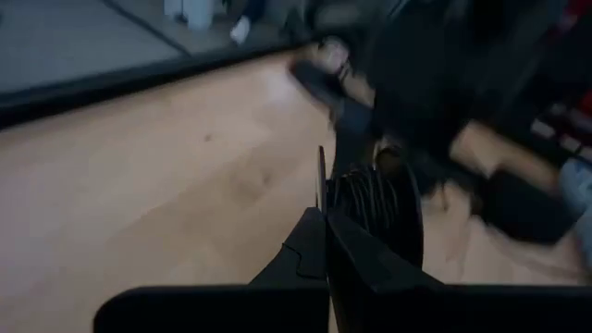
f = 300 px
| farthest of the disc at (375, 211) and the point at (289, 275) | The disc at (375, 211). |
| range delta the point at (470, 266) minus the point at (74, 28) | -61 in. |
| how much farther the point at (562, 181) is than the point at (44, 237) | 10 in. |
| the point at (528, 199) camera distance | 6 in. |
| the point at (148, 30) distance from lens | 83 in. |
